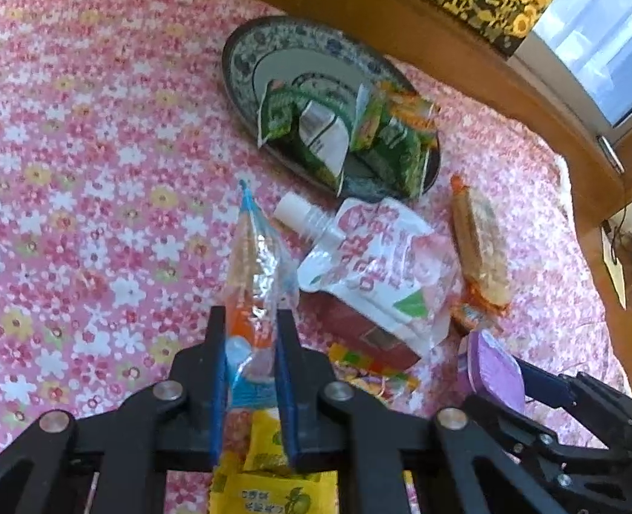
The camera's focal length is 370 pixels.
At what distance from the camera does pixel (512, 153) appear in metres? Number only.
0.392
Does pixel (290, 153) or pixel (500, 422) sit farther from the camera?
pixel (290, 153)
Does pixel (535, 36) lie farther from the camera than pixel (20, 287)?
yes
